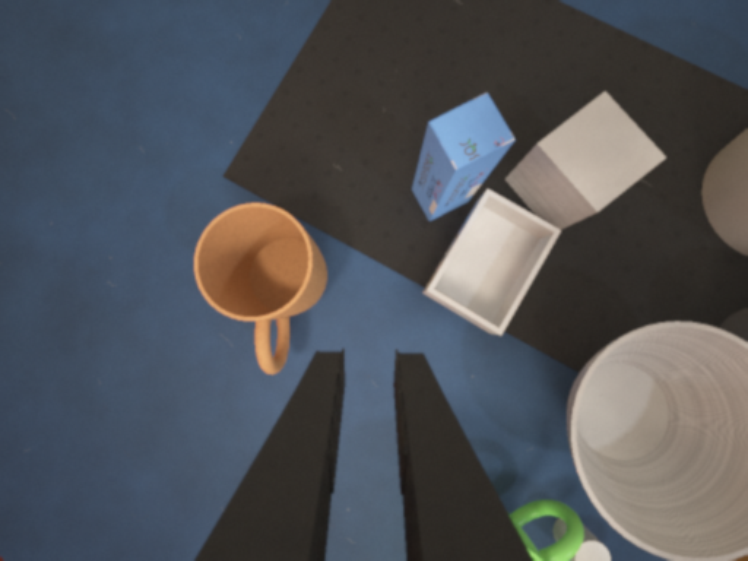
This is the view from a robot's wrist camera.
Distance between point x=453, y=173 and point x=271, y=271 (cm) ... 18.0
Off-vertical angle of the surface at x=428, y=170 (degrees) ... 0
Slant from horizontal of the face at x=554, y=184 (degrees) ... 90
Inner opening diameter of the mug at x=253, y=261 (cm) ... 7.3
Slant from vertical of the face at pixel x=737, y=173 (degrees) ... 14
